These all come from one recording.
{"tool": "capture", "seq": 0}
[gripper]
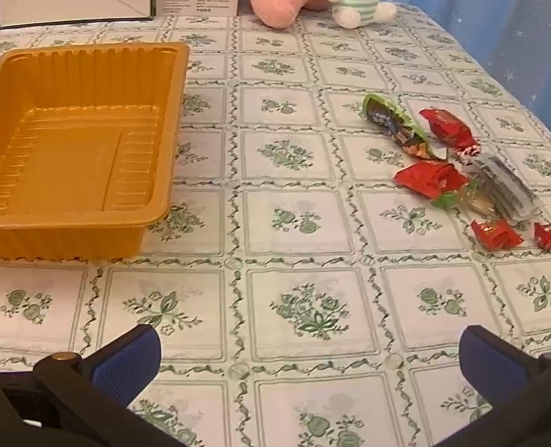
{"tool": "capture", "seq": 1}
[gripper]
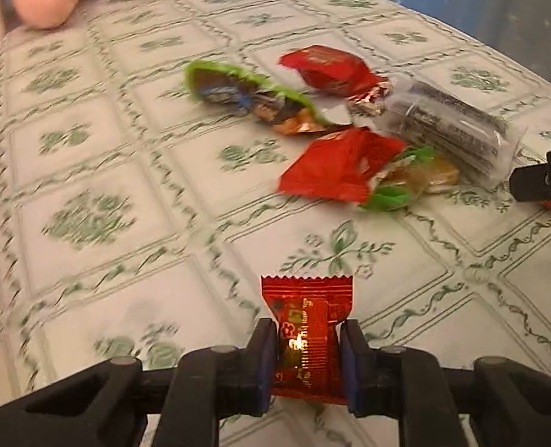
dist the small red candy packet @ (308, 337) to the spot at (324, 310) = 1.1 cm
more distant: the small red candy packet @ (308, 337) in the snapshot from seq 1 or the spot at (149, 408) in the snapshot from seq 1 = the small red candy packet @ (308, 337) in the snapshot from seq 1
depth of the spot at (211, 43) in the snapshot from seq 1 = 36.8 cm
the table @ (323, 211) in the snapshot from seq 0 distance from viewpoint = 38.1 cm
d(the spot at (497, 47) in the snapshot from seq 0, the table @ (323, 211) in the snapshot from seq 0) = 82.7 cm
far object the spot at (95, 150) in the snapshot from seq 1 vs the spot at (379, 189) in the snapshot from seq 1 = the spot at (95, 150) in the snapshot from seq 1
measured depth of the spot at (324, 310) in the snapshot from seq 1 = 14.5 cm
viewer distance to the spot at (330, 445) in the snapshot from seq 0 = 24.3 cm
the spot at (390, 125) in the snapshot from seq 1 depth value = 25.3 cm
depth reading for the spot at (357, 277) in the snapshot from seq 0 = 33.4 cm
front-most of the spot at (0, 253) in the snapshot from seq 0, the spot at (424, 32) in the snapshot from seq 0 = the spot at (0, 253) in the snapshot from seq 0
